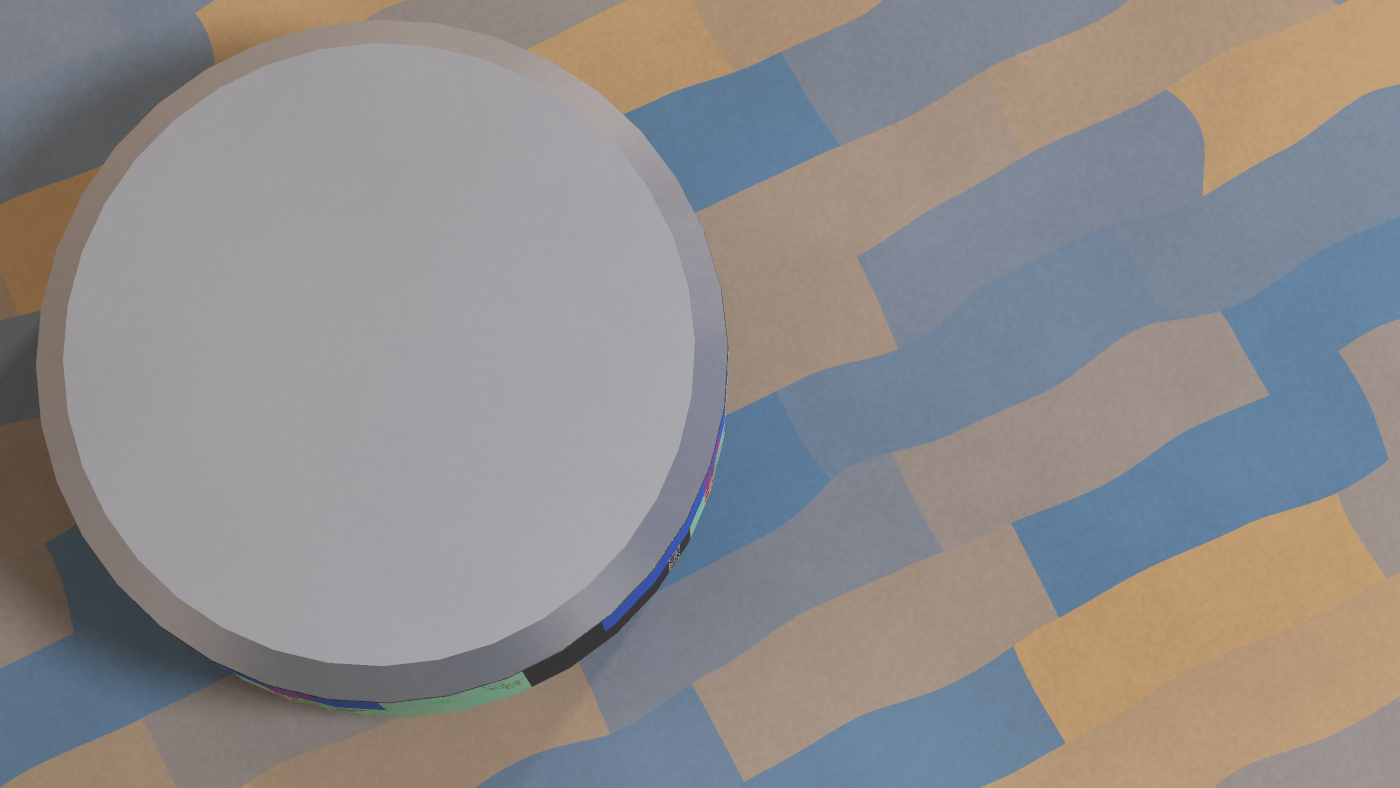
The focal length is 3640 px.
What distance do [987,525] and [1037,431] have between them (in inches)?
0.55

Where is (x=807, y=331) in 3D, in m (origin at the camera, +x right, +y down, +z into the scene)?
(0.014, -0.008, 0.479)

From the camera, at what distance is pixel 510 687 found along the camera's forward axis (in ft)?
1.491

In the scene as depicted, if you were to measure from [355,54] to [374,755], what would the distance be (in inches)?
3.59

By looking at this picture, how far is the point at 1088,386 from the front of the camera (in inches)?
18.80

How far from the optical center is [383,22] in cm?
45.3

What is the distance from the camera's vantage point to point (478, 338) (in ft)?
1.454

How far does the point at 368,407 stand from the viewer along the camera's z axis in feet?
1.450

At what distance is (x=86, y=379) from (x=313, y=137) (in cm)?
4.1

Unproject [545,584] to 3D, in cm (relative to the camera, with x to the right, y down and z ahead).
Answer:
(-1.9, 2.3, 43.9)

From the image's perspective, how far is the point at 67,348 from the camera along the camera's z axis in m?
0.443

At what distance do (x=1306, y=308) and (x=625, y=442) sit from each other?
9.8 centimetres

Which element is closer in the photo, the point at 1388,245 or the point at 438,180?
the point at 438,180

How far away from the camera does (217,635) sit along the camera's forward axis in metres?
0.439

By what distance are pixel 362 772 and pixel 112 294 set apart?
0.072 m

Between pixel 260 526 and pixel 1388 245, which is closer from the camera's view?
pixel 260 526

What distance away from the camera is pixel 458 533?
440mm

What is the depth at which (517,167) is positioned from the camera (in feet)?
1.465

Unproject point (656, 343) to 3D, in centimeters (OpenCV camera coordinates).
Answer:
(-0.5, -0.6, 44.3)

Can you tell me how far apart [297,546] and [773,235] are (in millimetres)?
82
